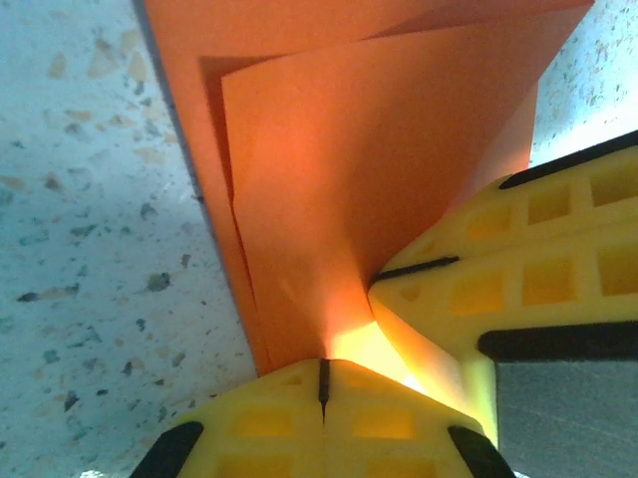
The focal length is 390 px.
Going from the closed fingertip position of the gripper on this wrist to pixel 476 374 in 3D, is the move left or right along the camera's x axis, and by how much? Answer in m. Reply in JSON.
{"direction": "right", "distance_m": 0.023}

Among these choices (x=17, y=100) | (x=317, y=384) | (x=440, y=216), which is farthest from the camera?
(x=440, y=216)

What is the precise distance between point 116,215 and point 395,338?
2.41 inches

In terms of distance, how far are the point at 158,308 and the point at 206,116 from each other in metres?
0.032

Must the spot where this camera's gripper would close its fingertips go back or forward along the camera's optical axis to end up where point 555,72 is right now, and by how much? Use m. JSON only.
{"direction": "forward", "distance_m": 0.018}

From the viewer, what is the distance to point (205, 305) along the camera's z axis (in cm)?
6.9

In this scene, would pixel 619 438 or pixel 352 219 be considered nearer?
pixel 619 438

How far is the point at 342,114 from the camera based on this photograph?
72mm

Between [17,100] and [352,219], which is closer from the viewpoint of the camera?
[17,100]

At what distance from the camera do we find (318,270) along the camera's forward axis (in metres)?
0.081

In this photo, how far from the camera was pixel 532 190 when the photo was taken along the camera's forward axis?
0.078m

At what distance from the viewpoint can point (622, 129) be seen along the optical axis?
0.153m

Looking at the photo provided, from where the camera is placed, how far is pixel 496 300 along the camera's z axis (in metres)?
0.064

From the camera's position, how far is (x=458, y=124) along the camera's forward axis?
93 millimetres

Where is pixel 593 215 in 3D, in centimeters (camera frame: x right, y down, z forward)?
(4.6, -0.4, 6.4)

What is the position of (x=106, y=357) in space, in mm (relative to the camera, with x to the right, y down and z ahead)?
(-34, 19, 62)

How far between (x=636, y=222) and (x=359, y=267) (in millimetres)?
50

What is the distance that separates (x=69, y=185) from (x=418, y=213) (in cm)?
7.2

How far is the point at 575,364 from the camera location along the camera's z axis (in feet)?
0.159

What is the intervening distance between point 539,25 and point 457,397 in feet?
0.307

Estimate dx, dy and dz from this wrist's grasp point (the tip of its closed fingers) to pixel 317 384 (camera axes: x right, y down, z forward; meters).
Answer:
(-0.002, -0.006, -0.018)

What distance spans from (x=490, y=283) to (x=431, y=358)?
17 millimetres

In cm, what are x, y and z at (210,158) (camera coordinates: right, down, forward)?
(-1.7, -1.2, 6.0)

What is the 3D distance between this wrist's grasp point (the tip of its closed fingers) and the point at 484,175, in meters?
0.069

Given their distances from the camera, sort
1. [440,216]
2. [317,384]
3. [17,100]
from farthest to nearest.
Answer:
1. [440,216]
2. [317,384]
3. [17,100]

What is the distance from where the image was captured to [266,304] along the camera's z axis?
0.076m
